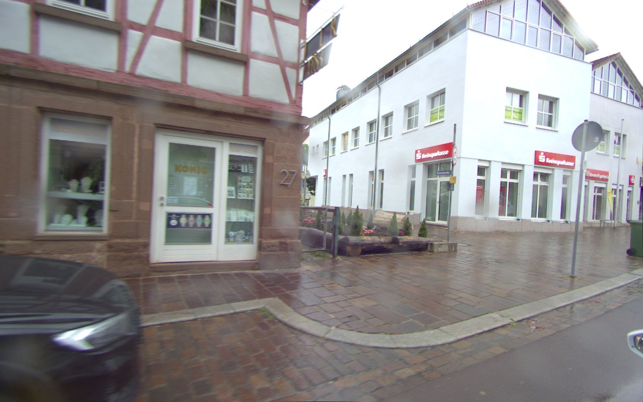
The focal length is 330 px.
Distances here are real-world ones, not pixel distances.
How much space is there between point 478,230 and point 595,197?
14.9 meters

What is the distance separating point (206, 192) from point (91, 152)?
4446 millimetres

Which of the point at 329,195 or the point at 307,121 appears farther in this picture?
the point at 329,195

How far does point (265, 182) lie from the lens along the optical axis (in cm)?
618

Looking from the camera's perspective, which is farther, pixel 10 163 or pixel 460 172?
pixel 460 172

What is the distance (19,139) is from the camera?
15.0ft

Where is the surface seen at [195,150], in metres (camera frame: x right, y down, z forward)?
(-2.35, -0.92, 6.01)

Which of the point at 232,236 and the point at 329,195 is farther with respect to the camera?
the point at 329,195

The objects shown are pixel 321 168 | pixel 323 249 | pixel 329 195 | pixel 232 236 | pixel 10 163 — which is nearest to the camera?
pixel 10 163

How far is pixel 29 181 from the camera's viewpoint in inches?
184

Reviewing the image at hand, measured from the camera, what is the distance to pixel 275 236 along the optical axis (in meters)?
6.30

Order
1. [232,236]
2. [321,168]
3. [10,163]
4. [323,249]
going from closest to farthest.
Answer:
[10,163] → [232,236] → [323,249] → [321,168]

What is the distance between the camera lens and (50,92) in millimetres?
4762

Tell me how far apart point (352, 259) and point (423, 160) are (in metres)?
11.4

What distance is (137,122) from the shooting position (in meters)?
5.21

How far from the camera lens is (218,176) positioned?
5927mm

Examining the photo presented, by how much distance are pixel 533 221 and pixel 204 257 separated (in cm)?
1681

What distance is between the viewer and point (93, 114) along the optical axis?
4967mm

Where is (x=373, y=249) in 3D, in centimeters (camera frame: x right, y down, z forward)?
(132, 116, 875)

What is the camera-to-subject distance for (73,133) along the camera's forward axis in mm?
5008

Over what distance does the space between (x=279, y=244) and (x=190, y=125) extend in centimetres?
257

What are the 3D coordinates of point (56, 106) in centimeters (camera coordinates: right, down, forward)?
(-385, -135, 475)

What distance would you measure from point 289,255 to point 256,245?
657 millimetres
